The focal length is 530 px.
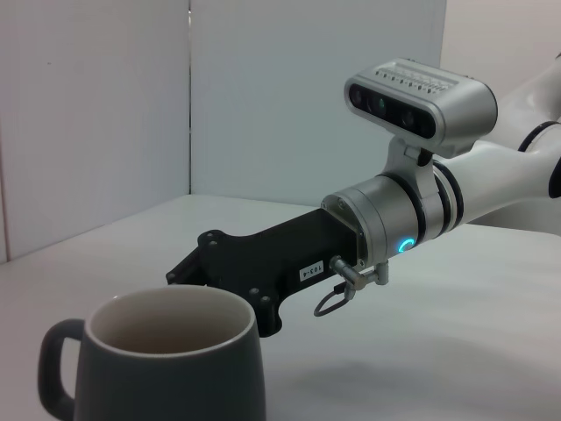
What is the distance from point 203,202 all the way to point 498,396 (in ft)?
1.97

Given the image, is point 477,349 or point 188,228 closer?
point 477,349

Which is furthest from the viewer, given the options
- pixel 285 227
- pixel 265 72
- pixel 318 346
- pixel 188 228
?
pixel 265 72

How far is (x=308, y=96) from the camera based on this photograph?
816 mm

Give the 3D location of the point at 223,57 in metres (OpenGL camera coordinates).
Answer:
(-0.079, 0.244, -0.840)

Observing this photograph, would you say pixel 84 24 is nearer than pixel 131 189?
Yes

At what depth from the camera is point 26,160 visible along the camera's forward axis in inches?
22.42

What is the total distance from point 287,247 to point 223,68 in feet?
1.92

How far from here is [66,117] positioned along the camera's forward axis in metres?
0.61

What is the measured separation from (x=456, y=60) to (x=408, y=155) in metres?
1.62

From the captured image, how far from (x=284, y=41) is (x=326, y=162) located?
0.633 ft

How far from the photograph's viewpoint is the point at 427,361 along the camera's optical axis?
1.300 feet

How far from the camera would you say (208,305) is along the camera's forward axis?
28.3 cm

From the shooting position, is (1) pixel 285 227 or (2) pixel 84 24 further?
(2) pixel 84 24

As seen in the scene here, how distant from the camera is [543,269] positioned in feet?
2.00

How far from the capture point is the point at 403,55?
760 mm

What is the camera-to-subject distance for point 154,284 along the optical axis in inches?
20.56

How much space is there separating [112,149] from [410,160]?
1.567ft

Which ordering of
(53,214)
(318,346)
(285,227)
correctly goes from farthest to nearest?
(53,214)
(318,346)
(285,227)

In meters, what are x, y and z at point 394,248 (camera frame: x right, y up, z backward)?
(0.076, -0.023, -0.338)

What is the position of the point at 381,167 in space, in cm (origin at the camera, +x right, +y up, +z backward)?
(16.2, 6.8, -81.1)

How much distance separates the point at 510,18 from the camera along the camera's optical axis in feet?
5.60

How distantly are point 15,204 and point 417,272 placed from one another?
43.3 cm
